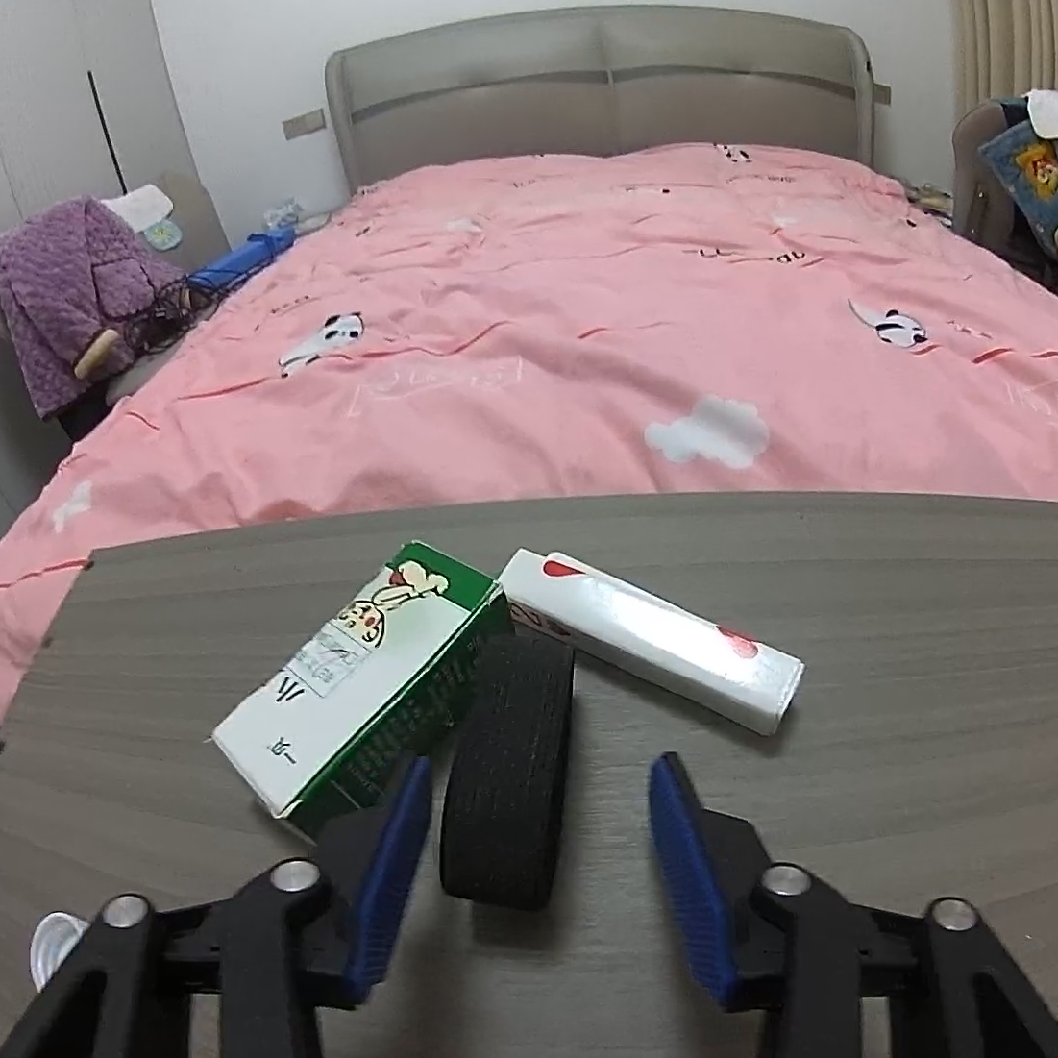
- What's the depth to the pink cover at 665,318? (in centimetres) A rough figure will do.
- 44 centimetres, roughly.
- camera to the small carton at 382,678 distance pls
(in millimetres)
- 137 millimetres, roughly.
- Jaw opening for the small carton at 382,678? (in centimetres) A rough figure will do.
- Somewhere near 4 centimetres.
